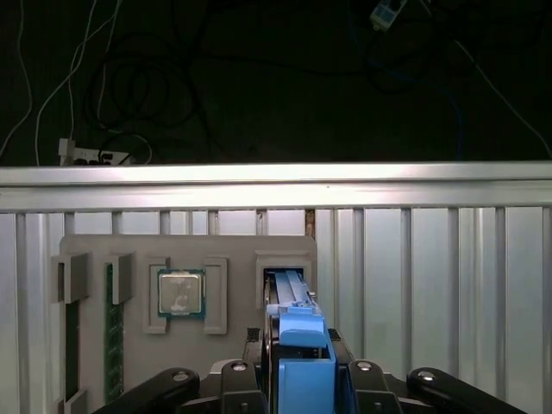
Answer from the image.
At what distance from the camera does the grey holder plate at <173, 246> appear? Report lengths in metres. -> 0.271
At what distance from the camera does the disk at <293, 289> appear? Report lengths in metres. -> 0.188
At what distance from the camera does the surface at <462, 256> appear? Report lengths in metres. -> 0.283
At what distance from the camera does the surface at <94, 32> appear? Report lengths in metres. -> 1.101
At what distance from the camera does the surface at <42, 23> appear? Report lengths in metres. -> 1.105
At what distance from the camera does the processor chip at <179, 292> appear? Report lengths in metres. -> 0.260
